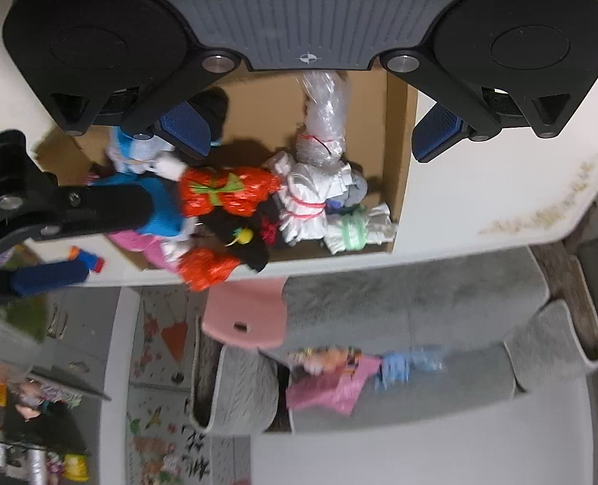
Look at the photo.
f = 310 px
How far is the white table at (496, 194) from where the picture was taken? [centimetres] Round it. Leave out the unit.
33
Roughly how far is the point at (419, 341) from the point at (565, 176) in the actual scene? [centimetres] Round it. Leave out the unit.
99
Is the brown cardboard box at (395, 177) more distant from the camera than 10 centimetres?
yes
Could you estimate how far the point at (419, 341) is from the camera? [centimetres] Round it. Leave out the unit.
115
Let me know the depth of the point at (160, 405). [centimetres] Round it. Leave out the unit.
119
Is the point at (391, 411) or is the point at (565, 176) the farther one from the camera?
point at (391, 411)
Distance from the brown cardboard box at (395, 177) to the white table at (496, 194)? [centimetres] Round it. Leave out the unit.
18
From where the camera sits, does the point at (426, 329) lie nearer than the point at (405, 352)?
yes
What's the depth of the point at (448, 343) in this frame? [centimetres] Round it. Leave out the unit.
120
